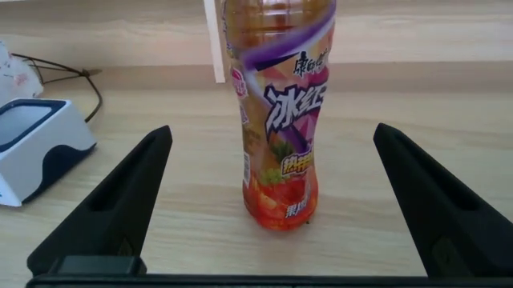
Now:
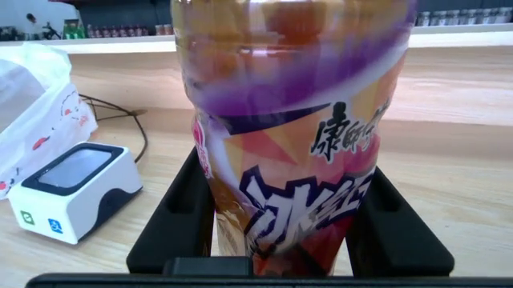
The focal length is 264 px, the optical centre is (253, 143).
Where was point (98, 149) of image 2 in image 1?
[35, 104]
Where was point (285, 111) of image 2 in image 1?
moved
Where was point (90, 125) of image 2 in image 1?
[31, 85]
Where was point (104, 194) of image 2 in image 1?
[47, 152]
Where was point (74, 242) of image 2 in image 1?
[18, 204]
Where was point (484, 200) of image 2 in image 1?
[445, 130]
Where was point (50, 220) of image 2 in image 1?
out of view
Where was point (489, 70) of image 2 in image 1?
[454, 2]
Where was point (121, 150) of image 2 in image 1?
[63, 102]
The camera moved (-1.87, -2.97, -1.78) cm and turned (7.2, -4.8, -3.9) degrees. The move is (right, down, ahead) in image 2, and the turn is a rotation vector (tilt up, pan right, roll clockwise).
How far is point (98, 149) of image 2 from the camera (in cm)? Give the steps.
Same point in image 1: (35, 104)
Lens distortion: small
With the camera's turn undone = (35, 104) rotated by (-7.2, 4.8, 3.9) degrees = (74, 126)
Shift in x = 74 - 98 = -24 px
Pixels from centre = 74 - 253 = -179 px
Depth = (focal length * move right - pixels from centre * move ahead) / shift = (264 * (-1.87) - (-179) * (-1.78)) / (-24) = (-493.68 - 318.62) / (-24) = -812.3 / (-24) = 33.8 cm
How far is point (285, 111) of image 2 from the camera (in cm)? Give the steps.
Same point in image 1: it moved, so can't triangulate
Estimated depth ≈ 6.0 cm
